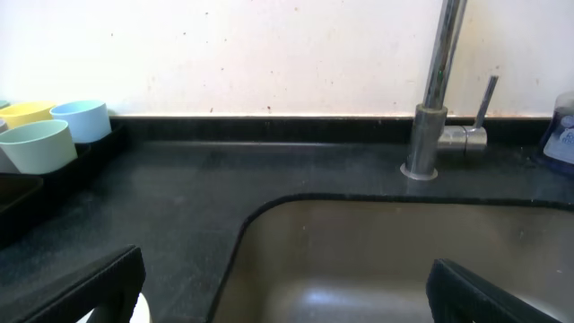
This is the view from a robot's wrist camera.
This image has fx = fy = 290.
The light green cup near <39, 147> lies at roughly 35.7 cm from the camera.
